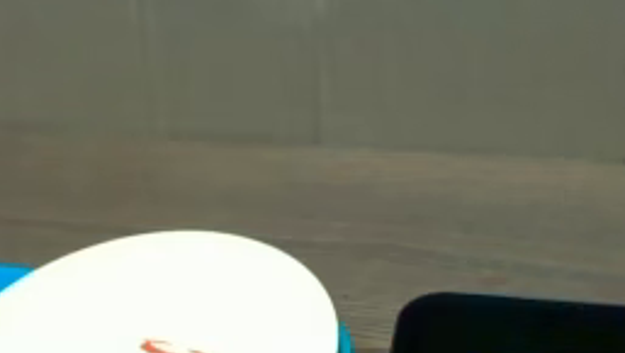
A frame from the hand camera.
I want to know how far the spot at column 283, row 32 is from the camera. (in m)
0.632 meters.

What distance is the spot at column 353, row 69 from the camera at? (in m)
0.628 meters.

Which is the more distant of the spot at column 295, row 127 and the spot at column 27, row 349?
The spot at column 295, row 127.

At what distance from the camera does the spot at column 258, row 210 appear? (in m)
0.550 meters.

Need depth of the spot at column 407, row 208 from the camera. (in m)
0.544 meters.

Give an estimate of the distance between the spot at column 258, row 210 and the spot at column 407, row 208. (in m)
0.103 meters.

